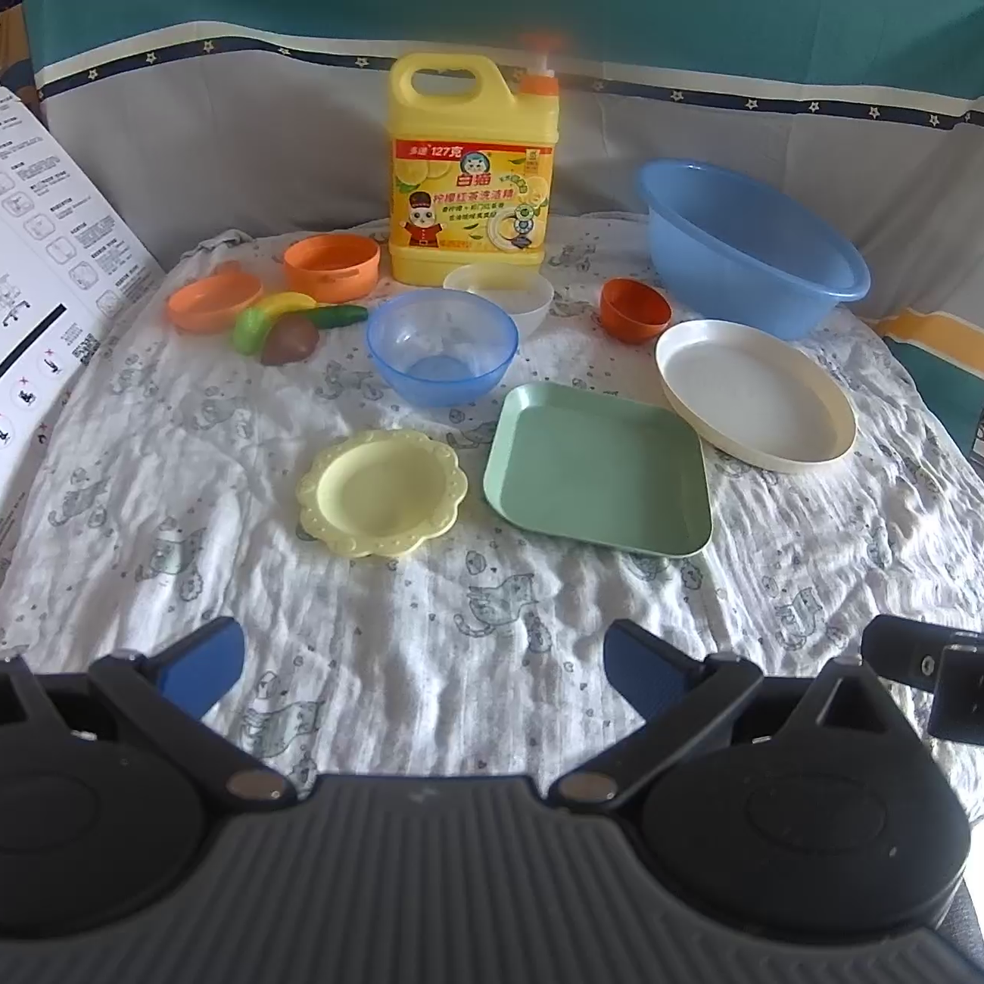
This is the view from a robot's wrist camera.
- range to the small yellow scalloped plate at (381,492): 33.3cm.
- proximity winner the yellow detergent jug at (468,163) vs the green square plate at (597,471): The green square plate.
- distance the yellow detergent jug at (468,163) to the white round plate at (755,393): 31.5cm.
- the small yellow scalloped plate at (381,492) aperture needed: 10.0cm.
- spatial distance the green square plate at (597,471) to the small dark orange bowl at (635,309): 20.2cm.
